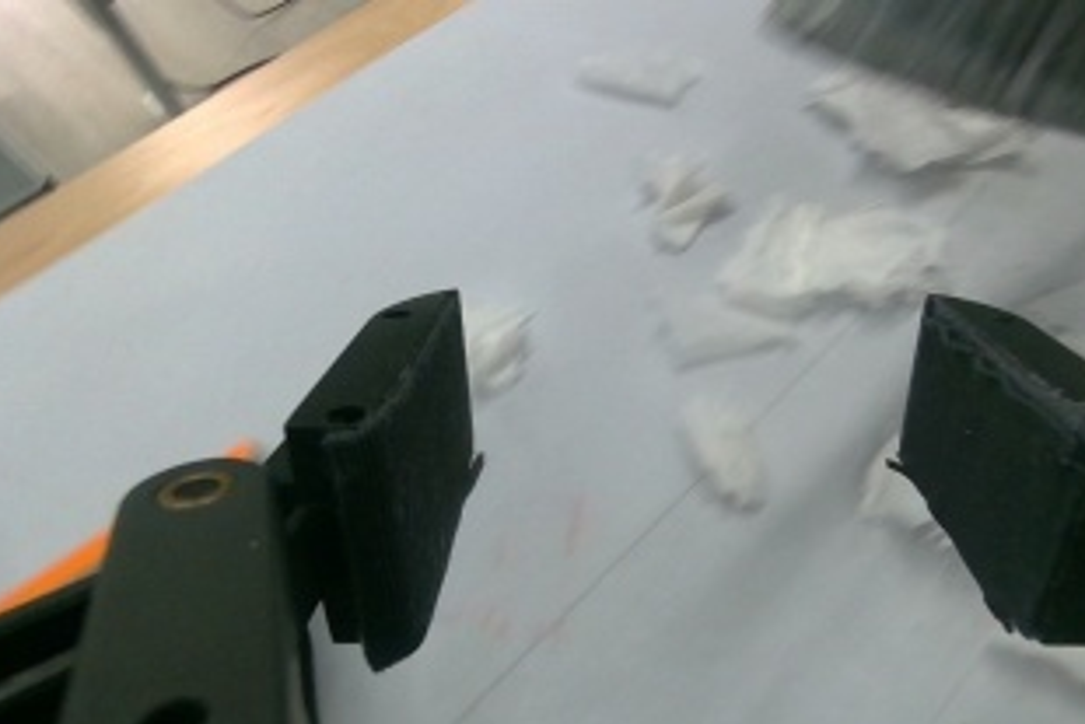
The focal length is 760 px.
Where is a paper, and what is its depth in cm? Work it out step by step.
Location: (908, 131)
Endpoints: (814, 98), (996, 159)
Apparent span = sqrt((996 - 814)**2 + (159 - 98)**2) = 192 px
Physical span ~ 7.9 cm
Distance from the camera = focal length * physical span / apparent span = 760 * 7.9 / 192 = 31.3 cm
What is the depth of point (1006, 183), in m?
0.289
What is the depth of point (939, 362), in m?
0.103
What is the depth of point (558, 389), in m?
0.266
